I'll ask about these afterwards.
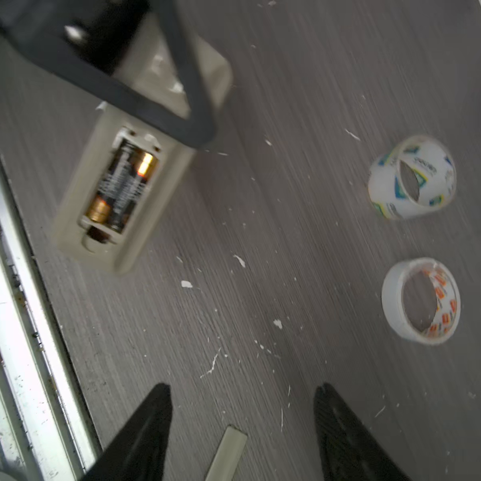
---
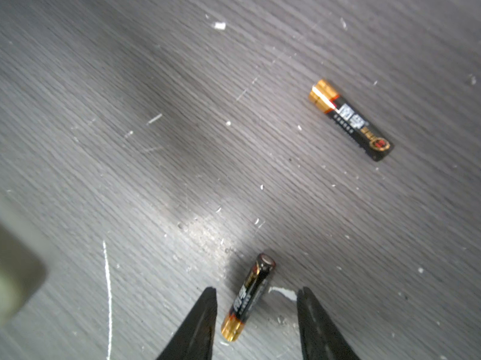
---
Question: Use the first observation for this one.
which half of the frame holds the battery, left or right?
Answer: left

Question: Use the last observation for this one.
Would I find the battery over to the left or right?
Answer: right

